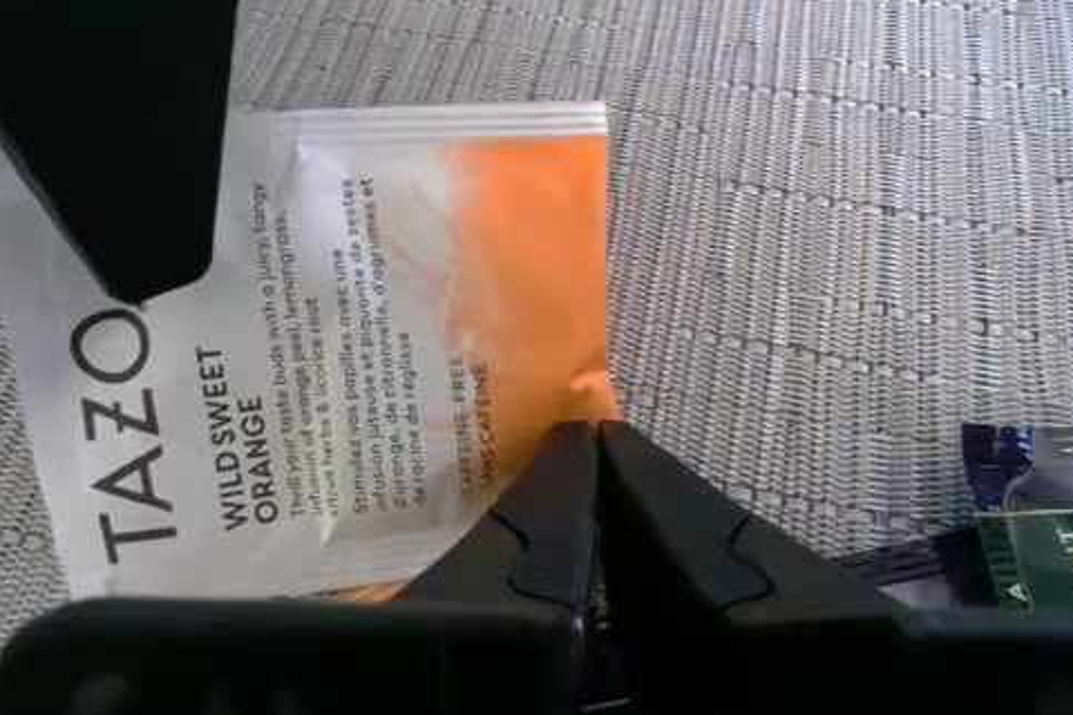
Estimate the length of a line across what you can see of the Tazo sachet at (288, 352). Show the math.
True size ≈ 7.8 cm
Endpoints: (15, 363), (605, 340)
Size in the image = √((605 − 15)² + (363 − 340)²) = 590 px
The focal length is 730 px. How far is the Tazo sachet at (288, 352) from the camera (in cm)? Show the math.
Distance = focal length × true size ÷ size in the image = 730 × 7.8 ÷ 590 = 9.7 cm
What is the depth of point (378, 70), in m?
0.231
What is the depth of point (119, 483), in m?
0.092
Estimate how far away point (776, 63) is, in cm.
23.0
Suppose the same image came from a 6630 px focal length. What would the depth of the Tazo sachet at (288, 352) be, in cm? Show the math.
Distance = focal length × true size ÷ size in the image = 6630 × 7.8 ÷ 590 = 87.7 cm
